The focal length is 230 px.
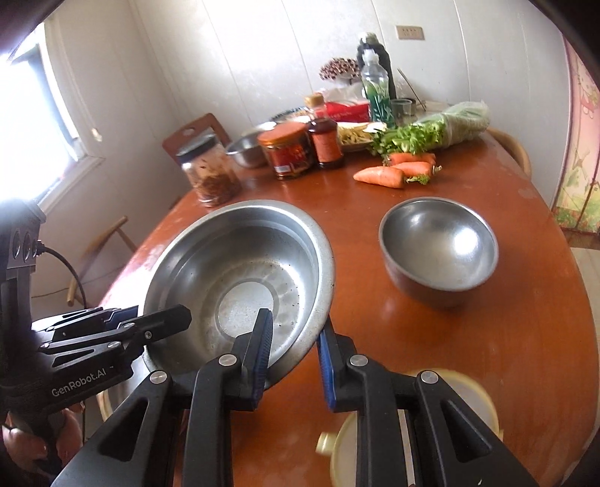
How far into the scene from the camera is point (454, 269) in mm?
187

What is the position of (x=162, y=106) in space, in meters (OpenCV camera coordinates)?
(-0.843, -0.947, 1.060)

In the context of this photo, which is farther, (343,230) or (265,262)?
(343,230)

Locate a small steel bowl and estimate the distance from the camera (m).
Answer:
(438, 247), 0.206 m

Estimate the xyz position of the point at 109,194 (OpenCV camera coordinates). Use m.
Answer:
(-0.944, -0.312, 0.865)

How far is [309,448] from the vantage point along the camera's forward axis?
14.4 centimetres

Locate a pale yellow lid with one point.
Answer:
[347, 456]

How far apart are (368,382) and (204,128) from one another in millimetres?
1445

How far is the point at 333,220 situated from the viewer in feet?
1.093

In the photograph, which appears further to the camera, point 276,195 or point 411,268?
point 276,195

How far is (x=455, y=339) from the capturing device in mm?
169

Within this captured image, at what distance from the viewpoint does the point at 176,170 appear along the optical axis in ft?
4.134

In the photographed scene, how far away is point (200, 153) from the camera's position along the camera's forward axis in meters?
0.396

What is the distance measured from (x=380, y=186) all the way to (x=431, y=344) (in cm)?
27.0

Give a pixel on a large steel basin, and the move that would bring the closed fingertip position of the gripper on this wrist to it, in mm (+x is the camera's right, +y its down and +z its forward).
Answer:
[240, 277], offset (-45, -19, 53)

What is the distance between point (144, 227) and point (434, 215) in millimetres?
1334

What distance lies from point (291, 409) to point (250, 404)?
0.448 ft

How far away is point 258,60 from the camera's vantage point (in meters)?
0.857

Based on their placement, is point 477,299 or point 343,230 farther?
point 343,230

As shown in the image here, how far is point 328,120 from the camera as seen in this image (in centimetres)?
38.0
